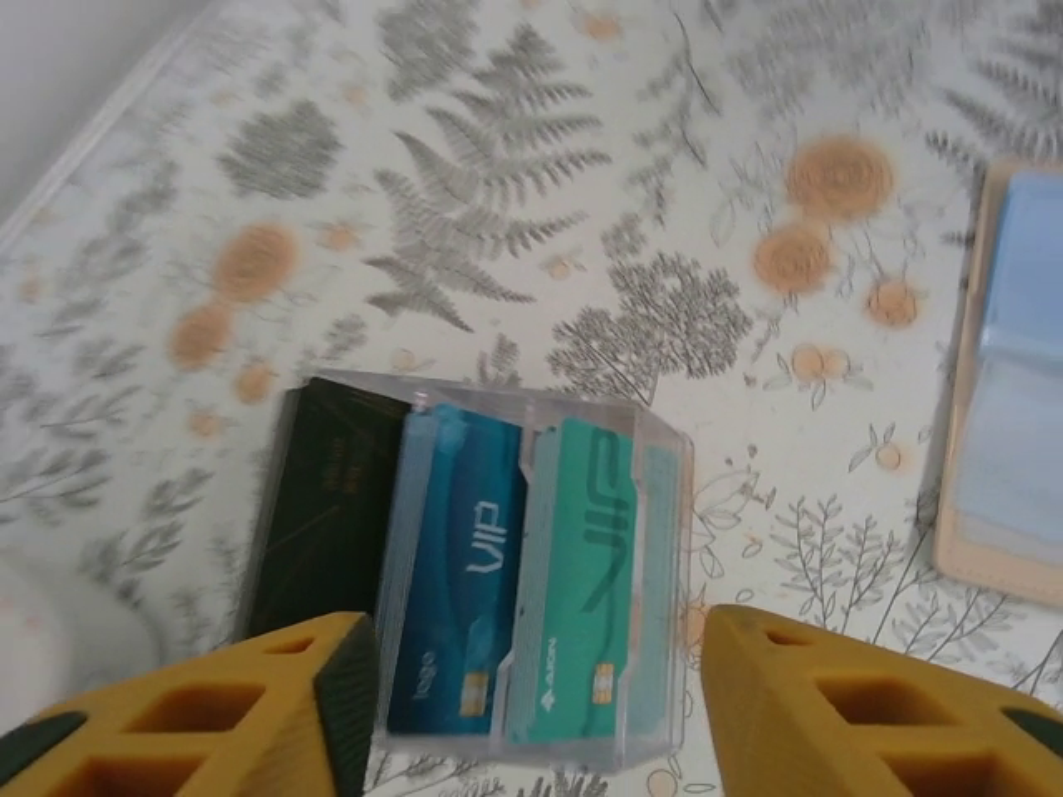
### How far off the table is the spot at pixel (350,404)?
2.5 inches

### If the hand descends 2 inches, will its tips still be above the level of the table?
Yes

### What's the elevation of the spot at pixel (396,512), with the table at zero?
2.4 inches

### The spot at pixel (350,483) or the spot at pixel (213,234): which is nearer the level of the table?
The spot at pixel (213,234)

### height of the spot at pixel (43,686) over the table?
1.6 inches

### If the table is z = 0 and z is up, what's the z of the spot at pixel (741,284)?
0.0 inches

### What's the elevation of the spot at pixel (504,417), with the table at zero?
1.9 inches

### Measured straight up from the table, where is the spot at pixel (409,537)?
2.4 inches

